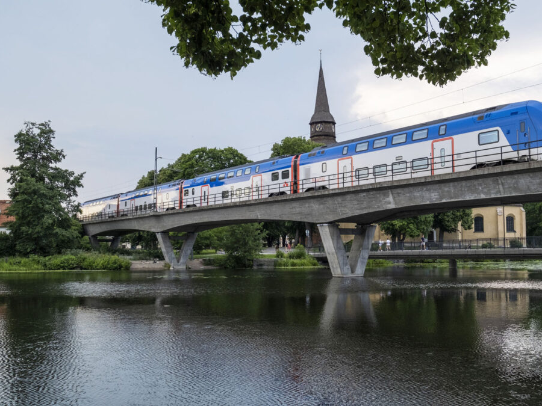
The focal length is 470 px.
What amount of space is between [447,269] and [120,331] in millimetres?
42144

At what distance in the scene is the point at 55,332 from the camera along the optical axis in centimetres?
1223

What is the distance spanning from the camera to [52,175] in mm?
52483

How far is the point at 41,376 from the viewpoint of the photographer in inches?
318

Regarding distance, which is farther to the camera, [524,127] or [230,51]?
[524,127]

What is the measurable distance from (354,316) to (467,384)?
298 inches

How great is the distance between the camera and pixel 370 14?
300 inches

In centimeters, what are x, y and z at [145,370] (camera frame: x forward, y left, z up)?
(845, 224, -299)

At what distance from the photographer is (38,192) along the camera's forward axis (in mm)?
48778

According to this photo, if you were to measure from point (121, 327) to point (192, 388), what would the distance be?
6414 mm

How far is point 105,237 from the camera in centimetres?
7596

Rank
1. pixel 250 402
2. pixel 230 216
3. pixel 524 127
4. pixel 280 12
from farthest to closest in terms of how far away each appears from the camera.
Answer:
pixel 230 216, pixel 524 127, pixel 280 12, pixel 250 402

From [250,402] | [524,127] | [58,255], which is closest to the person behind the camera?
[250,402]

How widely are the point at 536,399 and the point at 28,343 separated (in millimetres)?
10322

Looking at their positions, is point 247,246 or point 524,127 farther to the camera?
point 247,246

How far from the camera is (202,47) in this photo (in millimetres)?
7688

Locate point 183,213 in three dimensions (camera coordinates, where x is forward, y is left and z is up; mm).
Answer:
(45749, 8481, -1056)

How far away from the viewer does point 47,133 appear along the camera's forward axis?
177 ft

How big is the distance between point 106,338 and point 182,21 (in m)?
7.74

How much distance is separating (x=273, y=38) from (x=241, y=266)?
4528cm

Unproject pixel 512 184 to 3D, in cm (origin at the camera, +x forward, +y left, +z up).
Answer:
(2133, -1125, 84)

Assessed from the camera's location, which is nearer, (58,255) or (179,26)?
(179,26)

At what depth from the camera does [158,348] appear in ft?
33.5
